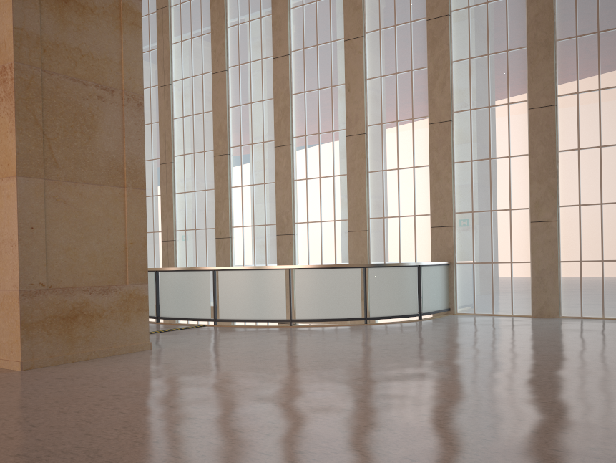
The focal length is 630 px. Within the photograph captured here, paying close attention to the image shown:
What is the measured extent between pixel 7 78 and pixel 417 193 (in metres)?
13.9

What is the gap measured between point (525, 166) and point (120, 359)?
1371cm

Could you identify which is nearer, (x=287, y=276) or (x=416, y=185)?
(x=416, y=185)

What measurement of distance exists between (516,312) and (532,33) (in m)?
8.64

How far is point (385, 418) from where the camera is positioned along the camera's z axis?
736 cm

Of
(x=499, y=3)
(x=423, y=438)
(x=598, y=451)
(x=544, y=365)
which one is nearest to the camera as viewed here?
(x=598, y=451)

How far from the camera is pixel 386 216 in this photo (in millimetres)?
22664

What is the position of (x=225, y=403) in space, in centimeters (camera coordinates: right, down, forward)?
(-110, 229, 831)

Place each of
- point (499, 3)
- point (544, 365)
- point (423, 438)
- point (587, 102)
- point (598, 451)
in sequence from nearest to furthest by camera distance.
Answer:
point (598, 451), point (423, 438), point (544, 365), point (587, 102), point (499, 3)

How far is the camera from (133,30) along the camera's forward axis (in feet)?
45.9

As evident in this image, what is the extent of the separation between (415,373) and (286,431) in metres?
3.97

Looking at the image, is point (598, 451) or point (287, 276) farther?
point (287, 276)

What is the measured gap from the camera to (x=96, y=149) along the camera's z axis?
42.8ft

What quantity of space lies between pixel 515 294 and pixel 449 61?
26.1 feet

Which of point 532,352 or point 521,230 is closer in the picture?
point 532,352

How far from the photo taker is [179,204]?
2857cm

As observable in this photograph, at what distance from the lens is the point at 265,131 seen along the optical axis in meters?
25.9

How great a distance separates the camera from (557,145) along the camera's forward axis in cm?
1942

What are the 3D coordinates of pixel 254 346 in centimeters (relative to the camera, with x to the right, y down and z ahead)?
(-120, 256, 1402)

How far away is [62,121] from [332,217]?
42.5 ft

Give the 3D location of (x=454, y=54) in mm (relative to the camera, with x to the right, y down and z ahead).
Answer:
(4883, -5855, 21418)

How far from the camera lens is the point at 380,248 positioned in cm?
2275

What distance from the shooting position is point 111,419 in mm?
7578
